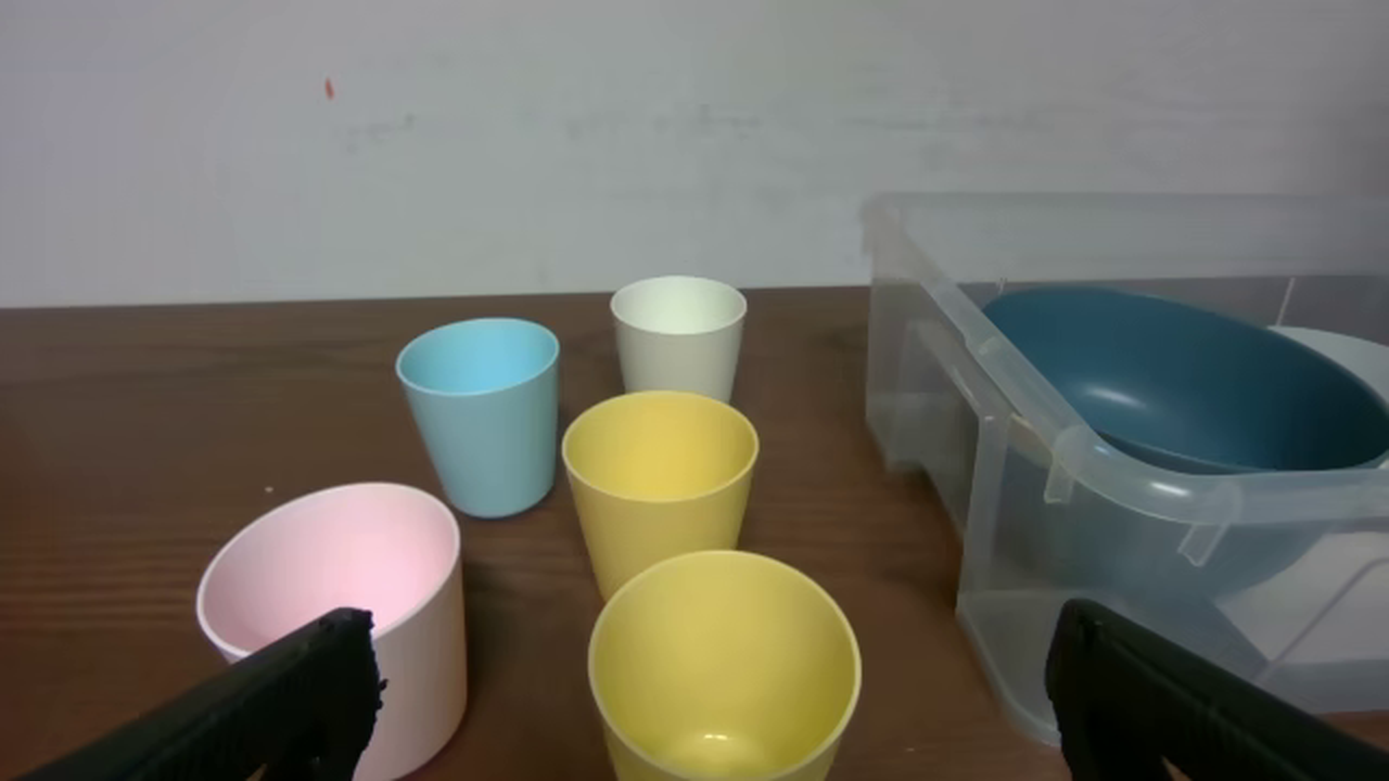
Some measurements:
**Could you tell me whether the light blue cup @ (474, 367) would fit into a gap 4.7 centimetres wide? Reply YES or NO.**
NO

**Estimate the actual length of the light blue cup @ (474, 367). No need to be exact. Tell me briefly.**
10 centimetres, roughly.

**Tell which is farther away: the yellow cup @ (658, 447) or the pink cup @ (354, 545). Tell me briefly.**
Probably the yellow cup.

